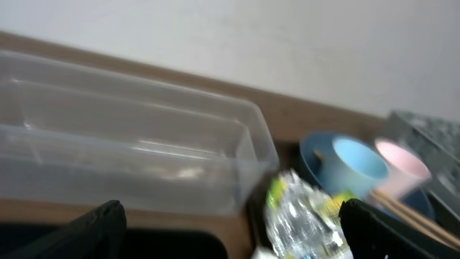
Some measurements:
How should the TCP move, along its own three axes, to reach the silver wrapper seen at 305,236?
0.078 meters right, then 0.134 meters down, then 0.098 meters forward
